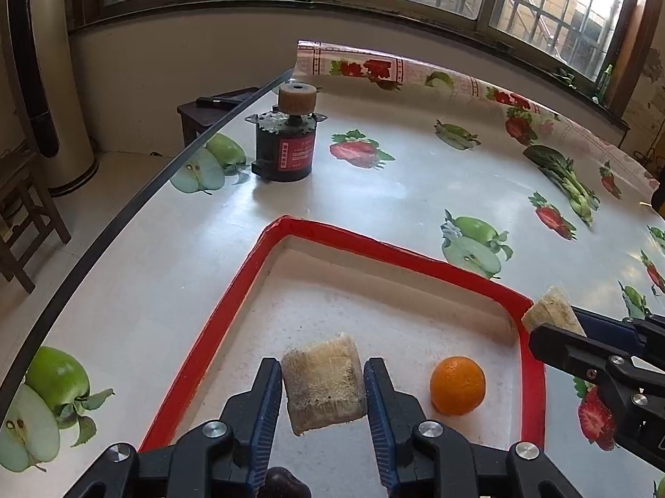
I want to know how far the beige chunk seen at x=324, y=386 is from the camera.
around 10 centimetres
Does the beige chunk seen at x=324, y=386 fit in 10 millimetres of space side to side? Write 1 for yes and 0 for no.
0
